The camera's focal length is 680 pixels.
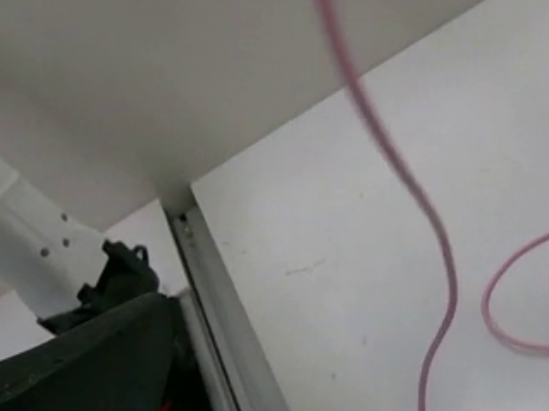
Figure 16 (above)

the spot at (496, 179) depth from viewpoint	62.7 cm
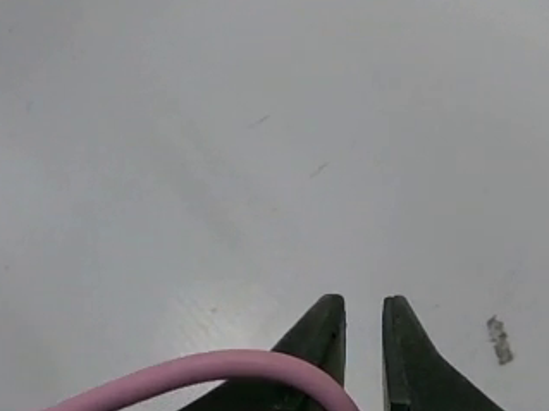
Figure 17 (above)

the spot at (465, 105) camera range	49.5 cm
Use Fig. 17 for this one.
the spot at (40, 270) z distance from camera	47.9 cm
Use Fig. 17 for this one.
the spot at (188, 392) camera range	41.6 cm
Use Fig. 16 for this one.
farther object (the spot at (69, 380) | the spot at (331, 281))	The spot at (331, 281)
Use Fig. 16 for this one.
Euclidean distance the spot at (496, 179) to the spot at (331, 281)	18.6 cm
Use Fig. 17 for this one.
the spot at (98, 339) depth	44.5 cm
